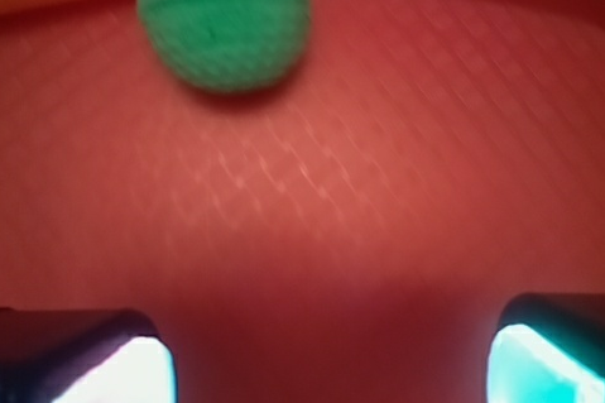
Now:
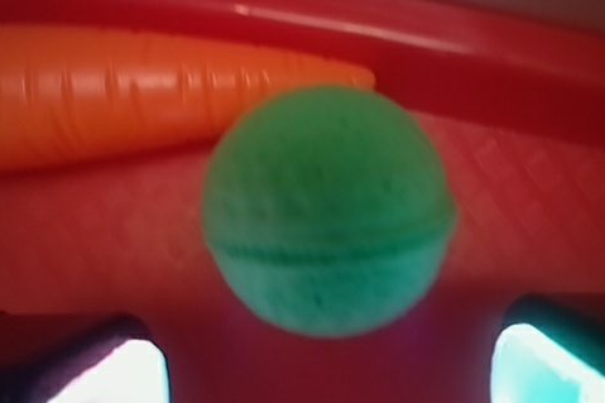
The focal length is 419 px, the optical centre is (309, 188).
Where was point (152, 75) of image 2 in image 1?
out of view
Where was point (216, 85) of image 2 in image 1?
out of view
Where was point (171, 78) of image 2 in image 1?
out of view
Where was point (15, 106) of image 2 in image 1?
out of view
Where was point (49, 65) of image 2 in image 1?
out of view
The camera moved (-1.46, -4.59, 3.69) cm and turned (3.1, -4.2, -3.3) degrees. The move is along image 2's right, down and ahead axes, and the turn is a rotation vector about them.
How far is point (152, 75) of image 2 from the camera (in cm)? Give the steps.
Same point in image 1: out of view, so can't triangulate
Depth ≈ 7.9 cm
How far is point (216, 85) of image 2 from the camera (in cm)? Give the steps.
Same point in image 1: out of view, so can't triangulate
Depth ≈ 8.2 cm
